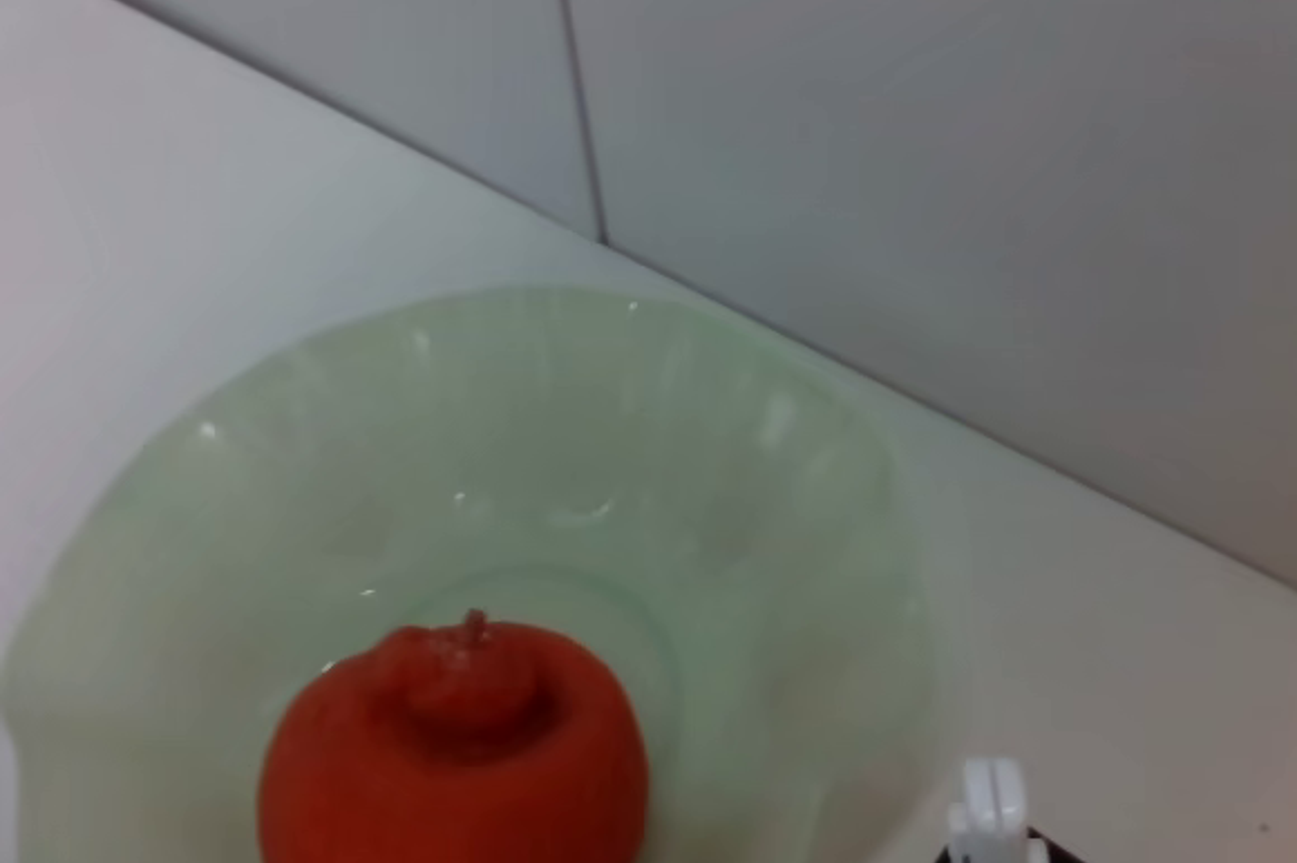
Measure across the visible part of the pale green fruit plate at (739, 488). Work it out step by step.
Actual span ≈ 22.9 cm
Opposite edges: (39, 598), (926, 598)
Span in the image = 926 − 39 = 887 px
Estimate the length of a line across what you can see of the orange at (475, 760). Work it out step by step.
Actual span ≈ 8.3 cm
Opposite edges: (264, 760), (645, 760)
Span in the image = 645 − 264 = 381 px
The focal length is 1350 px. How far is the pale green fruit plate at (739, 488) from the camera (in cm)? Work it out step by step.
Depth = focal length × actual span ÷ span in the image = 1350 × 22.9 ÷ 887 = 34.9 cm
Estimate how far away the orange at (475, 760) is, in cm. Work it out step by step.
Depth = focal length × actual span ÷ span in the image = 1350 × 8.3 ÷ 381 = 29.4 cm
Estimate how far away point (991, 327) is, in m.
0.382
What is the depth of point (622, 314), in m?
0.390
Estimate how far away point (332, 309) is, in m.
0.479
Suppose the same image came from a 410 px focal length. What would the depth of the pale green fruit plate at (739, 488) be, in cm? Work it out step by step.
Depth = focal length × actual span ÷ span in the image = 410 × 22.9 ÷ 887 = 10.6 cm
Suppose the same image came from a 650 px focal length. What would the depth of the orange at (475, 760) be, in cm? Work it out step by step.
Depth = focal length × actual span ÷ span in the image = 650 × 8.3 ÷ 381 = 14.2 cm
